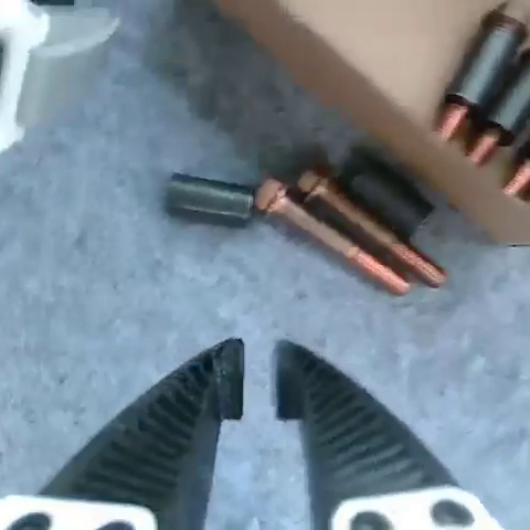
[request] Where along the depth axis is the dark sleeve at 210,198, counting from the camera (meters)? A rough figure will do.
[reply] 0.21 meters
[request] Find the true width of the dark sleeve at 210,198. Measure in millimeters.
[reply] 15 millimeters
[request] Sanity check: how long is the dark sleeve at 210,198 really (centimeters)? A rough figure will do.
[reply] 4 centimeters
